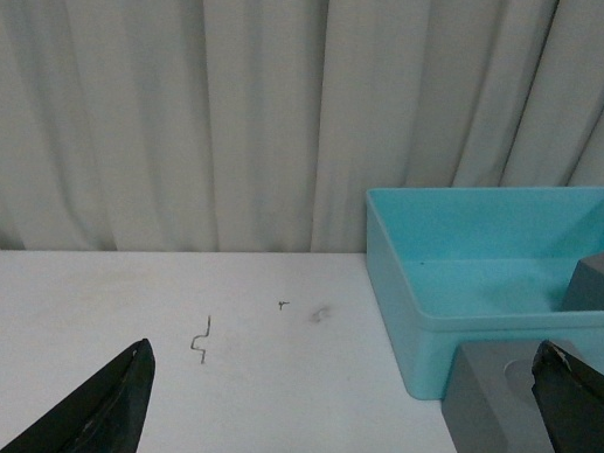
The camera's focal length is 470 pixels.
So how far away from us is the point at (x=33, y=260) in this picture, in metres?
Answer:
Approx. 0.593 m
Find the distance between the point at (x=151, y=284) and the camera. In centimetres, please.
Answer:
Approx. 55.4 cm
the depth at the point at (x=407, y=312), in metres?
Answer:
Approx. 0.390 m
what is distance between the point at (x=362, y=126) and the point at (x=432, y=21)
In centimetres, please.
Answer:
Approx. 12.2 cm
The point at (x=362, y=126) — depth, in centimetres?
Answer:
Approx. 51.3 cm
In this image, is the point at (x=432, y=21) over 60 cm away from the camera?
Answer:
No
